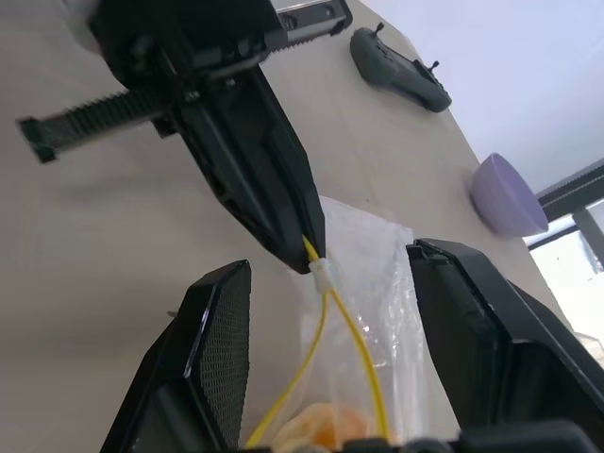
Prompt: Camera distance of the surface at (409, 108), in cm? No need to be exact.
Response: 57 centimetres.

Prompt: Tell me the distance from the camera to the surface at (472, 266). I need it in cm. No need to be exact.
Response: 7 centimetres.

Prompt: Is the surface at (286, 45) nearer to the camera than the surface at (239, 401), or the other way round?
Response: The surface at (239, 401).

Prompt: i need the depth for the surface at (474, 261)
I need it in cm. No need to be exact.
Response: 8 centimetres.

Prompt: Give an estimate of the distance between the surface at (239, 401) and the surface at (286, 45). I need it in cm. No need to be exact.
Response: 11 centimetres.

